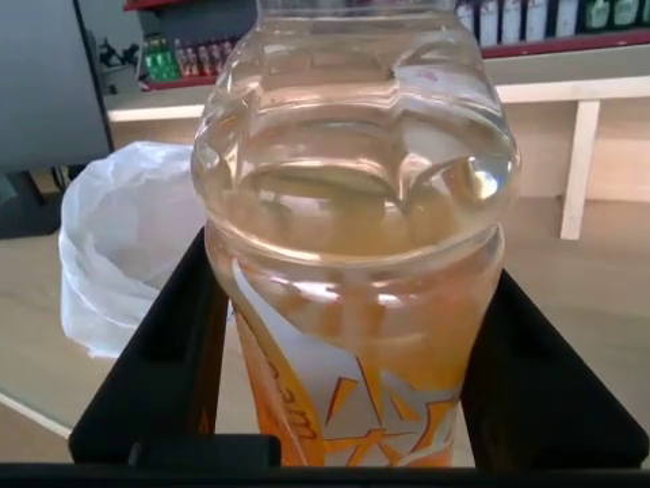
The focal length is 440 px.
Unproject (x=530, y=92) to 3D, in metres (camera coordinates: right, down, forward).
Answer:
(0.207, -0.153, 0.462)

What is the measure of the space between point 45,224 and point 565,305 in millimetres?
838

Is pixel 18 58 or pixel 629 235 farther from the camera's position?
pixel 18 58

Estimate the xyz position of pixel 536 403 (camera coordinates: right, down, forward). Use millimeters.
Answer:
(34, 26, 74)

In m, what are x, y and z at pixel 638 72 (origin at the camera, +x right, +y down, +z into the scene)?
(0.287, -0.157, 0.423)

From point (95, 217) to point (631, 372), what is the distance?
588mm

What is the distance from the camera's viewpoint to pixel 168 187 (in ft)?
2.072

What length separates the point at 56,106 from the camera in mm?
746

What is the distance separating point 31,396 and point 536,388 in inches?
19.48

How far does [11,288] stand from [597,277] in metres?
0.759

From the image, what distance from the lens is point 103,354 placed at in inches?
17.74

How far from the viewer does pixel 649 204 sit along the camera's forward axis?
542 millimetres

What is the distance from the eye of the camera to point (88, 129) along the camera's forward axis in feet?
2.446

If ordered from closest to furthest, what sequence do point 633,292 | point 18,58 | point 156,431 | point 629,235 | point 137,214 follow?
point 156,431 < point 633,292 < point 629,235 < point 137,214 < point 18,58

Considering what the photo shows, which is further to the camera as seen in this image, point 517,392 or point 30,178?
point 30,178

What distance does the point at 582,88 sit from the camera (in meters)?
0.433

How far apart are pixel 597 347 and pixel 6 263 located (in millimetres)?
824

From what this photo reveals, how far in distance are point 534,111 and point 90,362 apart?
22.93 inches

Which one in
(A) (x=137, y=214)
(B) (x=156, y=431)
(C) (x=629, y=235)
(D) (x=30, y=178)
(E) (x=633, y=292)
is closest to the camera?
(B) (x=156, y=431)

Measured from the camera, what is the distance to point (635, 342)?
38.0 cm

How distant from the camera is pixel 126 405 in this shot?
0.068m

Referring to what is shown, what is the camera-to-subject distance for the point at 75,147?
763 mm

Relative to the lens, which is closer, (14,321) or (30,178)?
(14,321)
